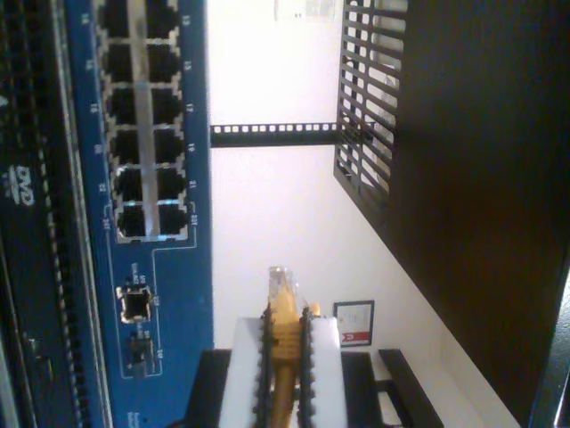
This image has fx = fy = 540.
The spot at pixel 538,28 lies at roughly 249 millimeters from the camera.
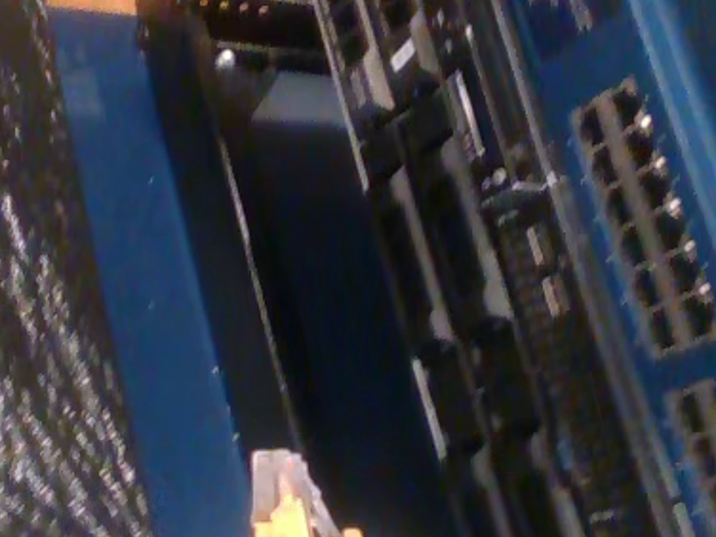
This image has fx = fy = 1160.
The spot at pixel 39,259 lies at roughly 463 millimeters from the camera.
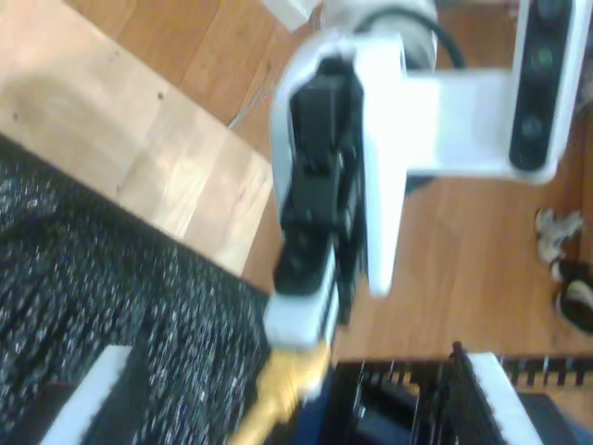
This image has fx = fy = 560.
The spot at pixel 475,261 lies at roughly 2362 millimeters from the camera.
